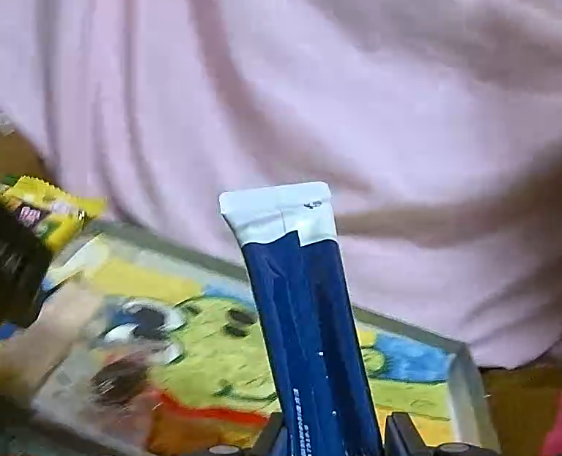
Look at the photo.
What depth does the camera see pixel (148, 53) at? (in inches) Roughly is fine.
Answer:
It's roughly 19 inches from the lens.
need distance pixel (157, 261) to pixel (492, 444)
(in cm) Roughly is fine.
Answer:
About 31 centimetres apart.
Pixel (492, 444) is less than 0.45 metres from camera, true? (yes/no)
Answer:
Yes.
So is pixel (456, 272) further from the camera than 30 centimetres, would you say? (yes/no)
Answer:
Yes.
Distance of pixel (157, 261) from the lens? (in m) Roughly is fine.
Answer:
It's about 0.47 metres away.
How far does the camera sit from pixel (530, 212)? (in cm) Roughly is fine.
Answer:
46 centimetres, roughly.
